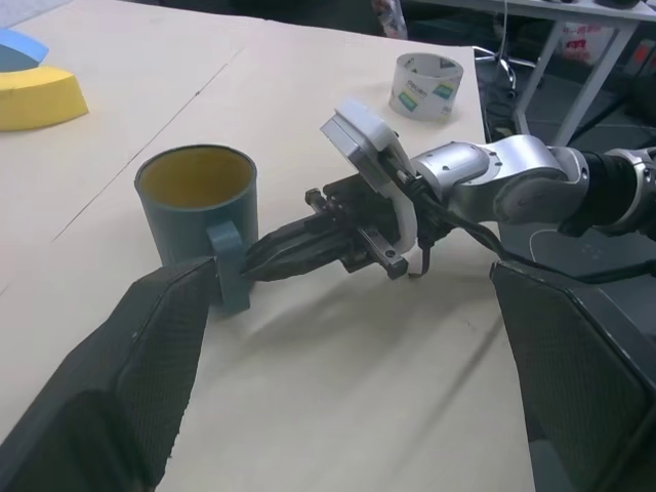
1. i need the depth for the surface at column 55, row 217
38 centimetres
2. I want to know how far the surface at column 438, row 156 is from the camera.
31 centimetres
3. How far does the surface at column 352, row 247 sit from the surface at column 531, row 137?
17 centimetres
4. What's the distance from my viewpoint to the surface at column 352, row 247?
29 centimetres
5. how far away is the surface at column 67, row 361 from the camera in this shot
6 centimetres
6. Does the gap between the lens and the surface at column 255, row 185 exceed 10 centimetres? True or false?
true
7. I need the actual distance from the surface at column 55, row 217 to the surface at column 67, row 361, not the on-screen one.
39 centimetres
